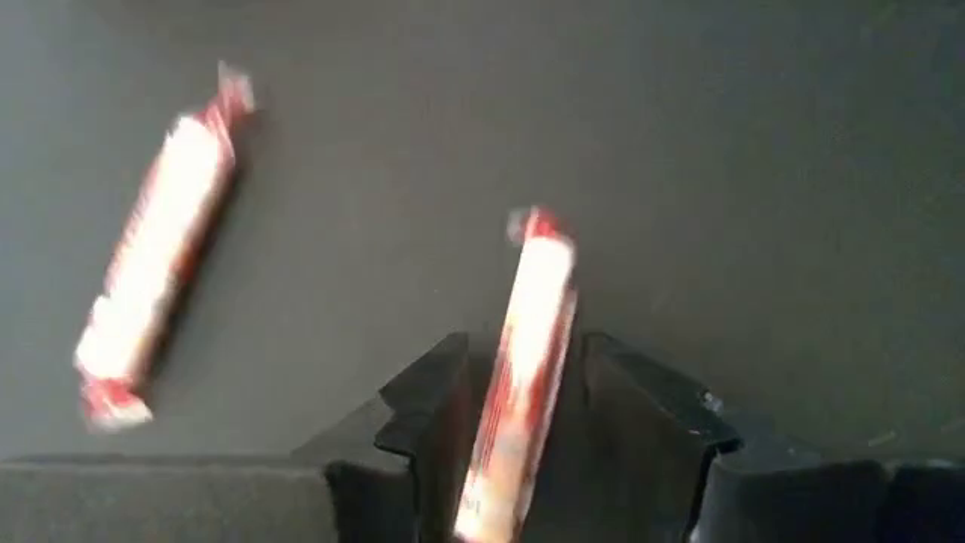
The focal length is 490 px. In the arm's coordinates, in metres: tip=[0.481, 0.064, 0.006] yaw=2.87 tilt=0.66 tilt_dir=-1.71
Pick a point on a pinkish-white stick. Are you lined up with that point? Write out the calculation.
Pinkish-white stick: at (516, 374)
Going straight down, the gripper lands at: (531, 361)
Error right in the image: about -0.003 m
Error up in the image: about -0.004 m
Image right, in the arm's axes = (cos(yaw), sin(yaw)) = (cos(2.87), sin(2.87)) = (-0.963, 0.268)
Image up, in the arm's axes = (-sin(yaw), cos(yaw)) = (-0.268, -0.963)
Move = error right * image right + error up * image up = -0.003 * (-0.963, 0.268) + (-0.004) * (-0.268, -0.963) = (0.004, 0.003) m
Goal = tip + move = (0.481, 0.064) + (0.004, 0.003) = (0.485, 0.067) m
Length of the move = sqrt(0.004^2 + 0.003^2) = 0.005 m
Lined up (within 0.02 m)? 0.005 < 0.02, so yes
